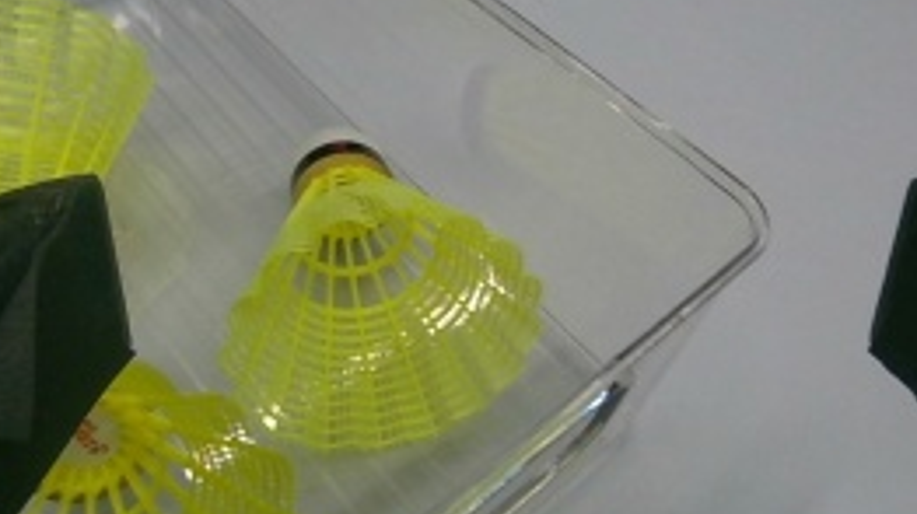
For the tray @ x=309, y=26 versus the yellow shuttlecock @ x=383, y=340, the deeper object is the tray.
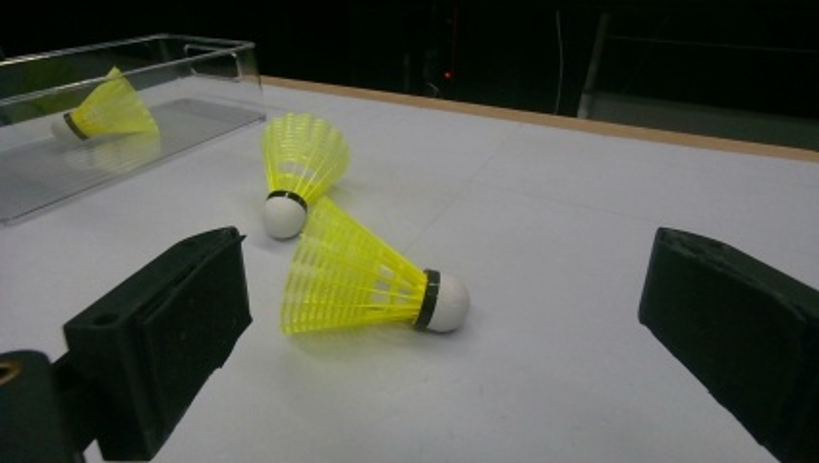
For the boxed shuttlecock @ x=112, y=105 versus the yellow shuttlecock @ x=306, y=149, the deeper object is the boxed shuttlecock.
